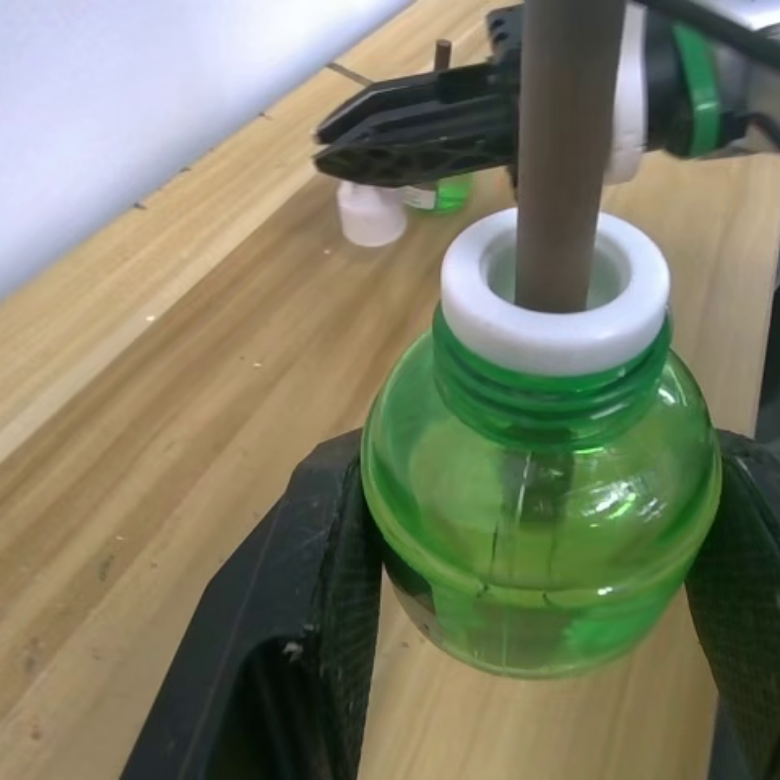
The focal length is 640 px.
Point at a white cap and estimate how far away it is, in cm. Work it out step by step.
Position in the image: (372, 218)
Opposite edges: (340, 214), (405, 214)
Apparent span = 405 - 340 = 65 px
True span: about 2.9 cm
Distance from the camera = focal length * true span / apparent span = 640 * 2.9 / 65 = 28.6 cm
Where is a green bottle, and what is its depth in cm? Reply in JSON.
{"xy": [543, 475], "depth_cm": 6.6}
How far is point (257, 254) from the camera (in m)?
0.270
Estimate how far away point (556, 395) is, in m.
0.061
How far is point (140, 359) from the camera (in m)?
0.228
